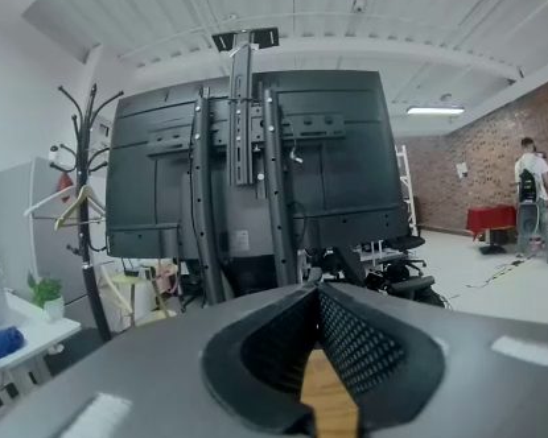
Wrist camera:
- Which one's nearer, pixel x=266, y=73 or pixel x=193, y=73? Answer in a sentence.
- Pixel x=266, y=73 sits closer.
- distance from camera to pixel x=468, y=45? No need to be exact. Tell me briefly.
- Close to 102 cm.
- Which one is less deep in the scene, pixel x=333, y=166 or pixel x=380, y=11? Answer in a sentence.
- Pretty sure it's pixel x=333, y=166.
- Please report the distance between the lens and pixel x=246, y=246. No need to be exact. Tell me briefly.
- Around 62 cm.
- What distance separates pixel x=380, y=11 from pixel x=333, y=166? No need to be exact. Tell me briefly.
- Straight line: 181 cm.
- How far from the camera would you say pixel x=193, y=240 is? No need to be exact. Tell me briefly.
- 65 cm or so.
